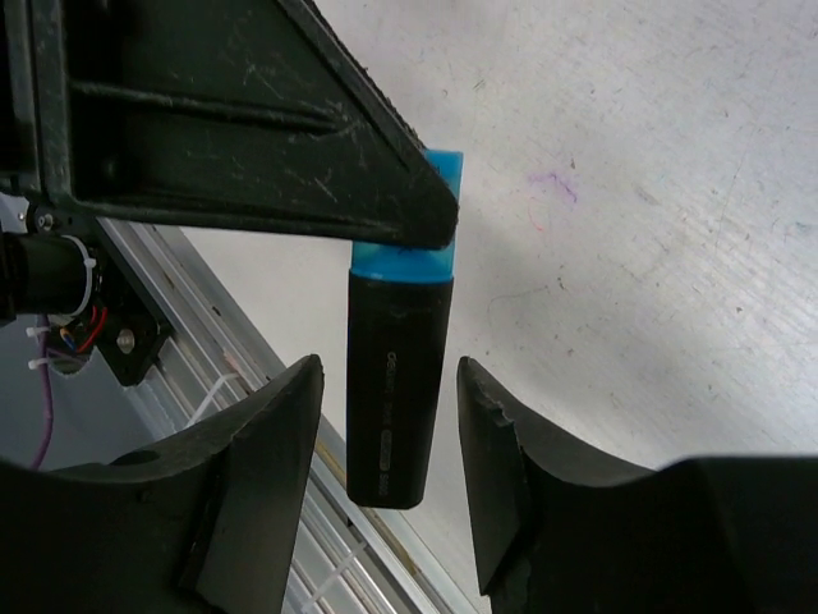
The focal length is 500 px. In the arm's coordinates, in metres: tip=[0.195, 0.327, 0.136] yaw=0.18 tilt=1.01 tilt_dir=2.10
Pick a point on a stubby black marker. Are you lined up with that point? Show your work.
Stubby black marker: at (399, 287)
Where the gripper would land if it went straight down: (388, 370)
Error right in the picture: about 0.012 m
Error up in the picture: about 0.023 m
Picture right, in the arm's axes = (cos(yaw), sin(yaw)) = (cos(0.18), sin(0.18)) = (0.984, 0.179)
Picture up, in the arm's axes = (-sin(yaw), cos(yaw)) = (-0.179, 0.984)
Move = error right * picture right + error up * picture up = 0.012 * (0.984, 0.179) + 0.023 * (-0.179, 0.984) = (0.008, 0.025) m
Target = tip + move = (0.195, 0.327) + (0.008, 0.025) = (0.203, 0.352) m
Distance to move = sqrt(0.008^2 + 0.025^2) = 0.026 m
Lined up (within 0.02 m)? 0.026 >= 0.02, so no
